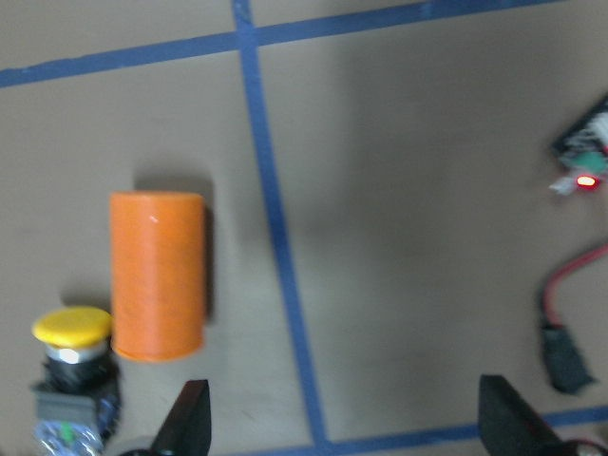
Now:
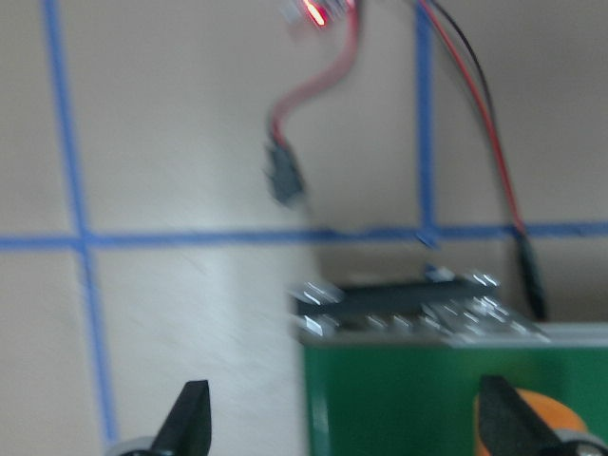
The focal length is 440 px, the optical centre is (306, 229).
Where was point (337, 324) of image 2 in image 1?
out of view
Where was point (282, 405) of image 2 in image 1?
out of view
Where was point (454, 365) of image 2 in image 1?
out of view
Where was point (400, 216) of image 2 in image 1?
out of view
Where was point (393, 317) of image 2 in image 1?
out of view
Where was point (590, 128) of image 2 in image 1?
out of view
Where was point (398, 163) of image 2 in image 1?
out of view
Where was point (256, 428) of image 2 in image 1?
out of view
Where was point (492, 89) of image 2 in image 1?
out of view
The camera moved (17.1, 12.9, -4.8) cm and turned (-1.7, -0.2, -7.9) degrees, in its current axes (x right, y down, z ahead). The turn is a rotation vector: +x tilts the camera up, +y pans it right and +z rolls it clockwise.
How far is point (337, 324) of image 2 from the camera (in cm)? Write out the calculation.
Match in image 1: out of view, so can't triangulate
Estimated depth: about 24.2 cm
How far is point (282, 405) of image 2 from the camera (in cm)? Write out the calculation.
Match in image 1: out of view, so can't triangulate
Estimated depth: about 32.3 cm
